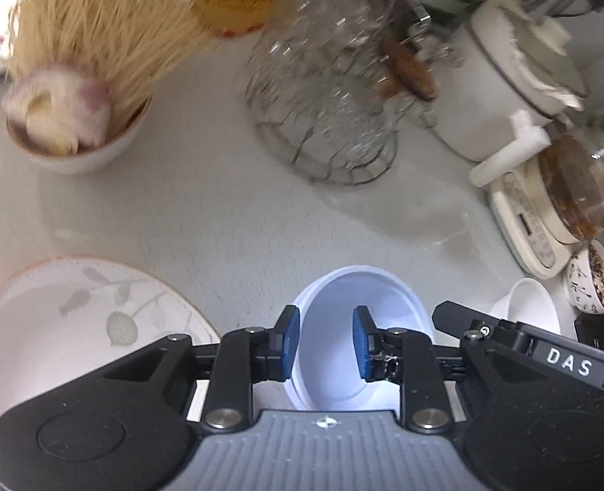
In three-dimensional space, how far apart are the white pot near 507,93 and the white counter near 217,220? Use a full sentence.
The Euclidean distance from the white pot near 507,93 to the white counter near 217,220 measures 0.330 meters.
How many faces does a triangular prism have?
Five faces
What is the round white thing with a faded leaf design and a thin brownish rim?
It is a plate decorated with a leafy pattern.
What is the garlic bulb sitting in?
A small white bowl
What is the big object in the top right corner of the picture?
A white pot with a lid
